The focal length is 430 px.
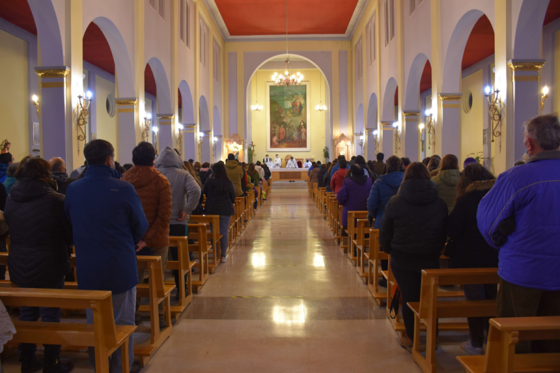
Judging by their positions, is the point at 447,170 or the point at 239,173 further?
the point at 239,173

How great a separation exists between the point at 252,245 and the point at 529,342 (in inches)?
237

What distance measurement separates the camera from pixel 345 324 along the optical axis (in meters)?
4.18

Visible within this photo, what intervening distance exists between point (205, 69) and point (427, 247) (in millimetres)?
17175

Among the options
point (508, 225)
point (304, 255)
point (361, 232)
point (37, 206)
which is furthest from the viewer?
point (304, 255)

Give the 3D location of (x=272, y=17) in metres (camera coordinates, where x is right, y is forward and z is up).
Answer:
(-0.33, 19.62, 7.74)

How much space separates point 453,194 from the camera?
15.2 ft

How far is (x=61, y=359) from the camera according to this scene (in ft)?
11.0

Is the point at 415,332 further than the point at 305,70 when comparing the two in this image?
No

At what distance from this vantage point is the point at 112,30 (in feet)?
32.6

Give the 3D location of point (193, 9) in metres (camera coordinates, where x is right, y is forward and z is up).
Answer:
(-3.34, 16.66, 6.86)

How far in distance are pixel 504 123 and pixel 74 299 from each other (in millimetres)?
7587

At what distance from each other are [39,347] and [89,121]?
1515 cm

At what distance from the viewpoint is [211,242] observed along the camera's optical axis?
22.1 ft

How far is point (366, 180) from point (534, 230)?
4.85 meters

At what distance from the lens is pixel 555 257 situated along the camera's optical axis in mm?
2184

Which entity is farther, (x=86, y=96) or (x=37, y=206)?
(x=86, y=96)

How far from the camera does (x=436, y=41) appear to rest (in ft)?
35.5

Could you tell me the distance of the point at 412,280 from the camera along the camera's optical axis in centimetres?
353

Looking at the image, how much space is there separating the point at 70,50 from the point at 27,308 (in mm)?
5893

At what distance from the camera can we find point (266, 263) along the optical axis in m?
6.69

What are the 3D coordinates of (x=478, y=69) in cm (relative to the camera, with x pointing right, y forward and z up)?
(826, 1786, 488)

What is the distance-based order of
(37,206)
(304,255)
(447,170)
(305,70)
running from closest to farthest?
(37,206), (447,170), (304,255), (305,70)
